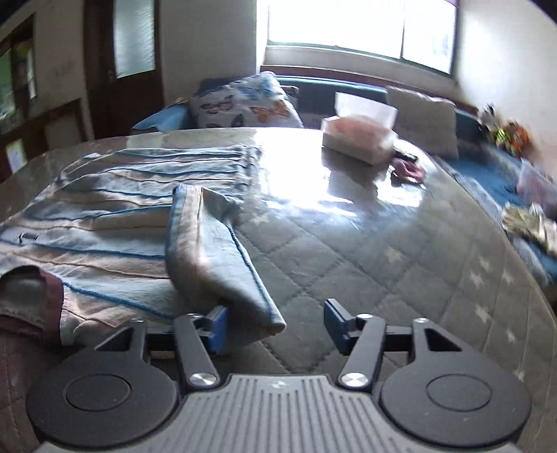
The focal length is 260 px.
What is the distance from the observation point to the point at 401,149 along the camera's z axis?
44.8 cm

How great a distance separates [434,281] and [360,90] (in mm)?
1789

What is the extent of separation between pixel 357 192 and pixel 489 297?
215 millimetres

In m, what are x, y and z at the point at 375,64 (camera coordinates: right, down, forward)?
(0.933, -1.707, 1.944)

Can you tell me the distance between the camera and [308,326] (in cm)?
17.7

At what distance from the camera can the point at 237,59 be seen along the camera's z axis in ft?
5.18

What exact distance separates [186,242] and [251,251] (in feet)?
0.30

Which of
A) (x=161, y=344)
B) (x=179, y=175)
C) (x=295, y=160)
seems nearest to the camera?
(x=161, y=344)

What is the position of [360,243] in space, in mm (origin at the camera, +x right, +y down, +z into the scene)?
(82, 3, 250)

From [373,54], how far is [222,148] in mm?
2504

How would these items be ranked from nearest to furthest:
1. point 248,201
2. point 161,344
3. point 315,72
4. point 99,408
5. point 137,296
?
point 99,408 < point 161,344 < point 137,296 < point 248,201 < point 315,72

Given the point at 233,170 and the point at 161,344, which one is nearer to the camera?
the point at 161,344

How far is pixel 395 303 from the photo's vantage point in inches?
7.59

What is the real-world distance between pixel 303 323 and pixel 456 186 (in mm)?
401

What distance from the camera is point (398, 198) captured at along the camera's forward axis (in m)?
0.33

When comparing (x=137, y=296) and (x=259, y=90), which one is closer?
(x=137, y=296)

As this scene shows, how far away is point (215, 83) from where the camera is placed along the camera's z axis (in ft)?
5.27

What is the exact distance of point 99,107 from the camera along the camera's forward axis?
5.990 feet

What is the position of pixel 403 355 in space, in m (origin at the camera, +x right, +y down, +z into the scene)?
(0.089, 0.081, 0.156)

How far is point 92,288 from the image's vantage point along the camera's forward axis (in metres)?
0.18

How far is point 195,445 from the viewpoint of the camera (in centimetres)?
3.5

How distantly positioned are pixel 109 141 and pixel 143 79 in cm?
184.6

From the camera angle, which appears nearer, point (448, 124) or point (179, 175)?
point (179, 175)
